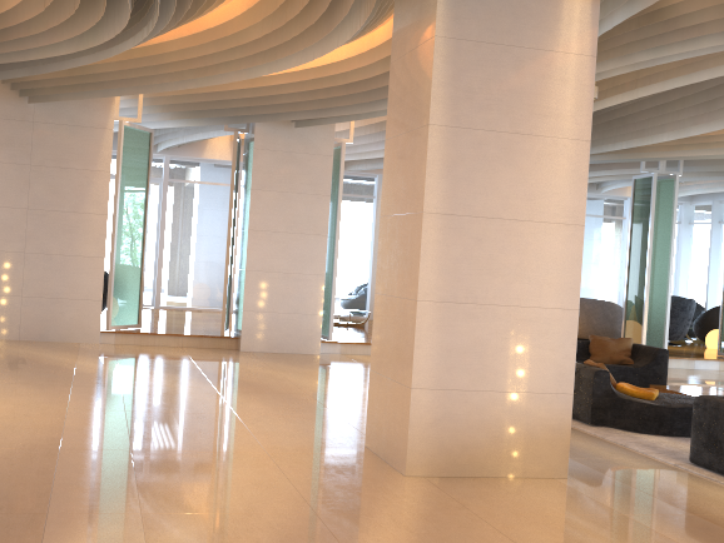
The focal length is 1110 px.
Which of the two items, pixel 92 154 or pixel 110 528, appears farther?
pixel 92 154

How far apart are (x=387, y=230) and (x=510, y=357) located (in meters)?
1.50

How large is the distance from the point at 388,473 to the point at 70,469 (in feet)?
7.12

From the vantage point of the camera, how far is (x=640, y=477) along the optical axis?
8.36 m

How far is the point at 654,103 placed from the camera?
14613 mm

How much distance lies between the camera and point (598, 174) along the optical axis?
853 inches

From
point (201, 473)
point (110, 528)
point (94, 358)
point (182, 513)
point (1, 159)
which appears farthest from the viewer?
point (1, 159)

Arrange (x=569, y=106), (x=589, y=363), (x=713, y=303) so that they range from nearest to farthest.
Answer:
(x=569, y=106) → (x=589, y=363) → (x=713, y=303)

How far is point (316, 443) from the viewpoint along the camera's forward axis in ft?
29.7

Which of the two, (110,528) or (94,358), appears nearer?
(110,528)

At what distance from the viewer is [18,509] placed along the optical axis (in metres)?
6.25

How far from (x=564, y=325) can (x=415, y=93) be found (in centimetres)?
205

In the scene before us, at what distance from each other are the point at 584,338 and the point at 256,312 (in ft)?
24.9

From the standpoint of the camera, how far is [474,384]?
26.1 ft

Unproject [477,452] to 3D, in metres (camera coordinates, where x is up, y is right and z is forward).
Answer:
(-1.31, 0.84, 7.98)

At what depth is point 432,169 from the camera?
7.85 metres

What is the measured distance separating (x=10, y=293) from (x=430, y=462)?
1051 cm

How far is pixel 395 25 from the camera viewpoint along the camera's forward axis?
8967 mm

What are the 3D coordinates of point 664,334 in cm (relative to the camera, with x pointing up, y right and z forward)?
(-111, 529, 1917)

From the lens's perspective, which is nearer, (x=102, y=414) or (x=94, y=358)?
(x=102, y=414)

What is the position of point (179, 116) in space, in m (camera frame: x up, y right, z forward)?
(2.48, -2.91, 17.99)

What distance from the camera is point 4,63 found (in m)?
13.0

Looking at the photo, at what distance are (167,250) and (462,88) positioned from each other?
56.9 ft
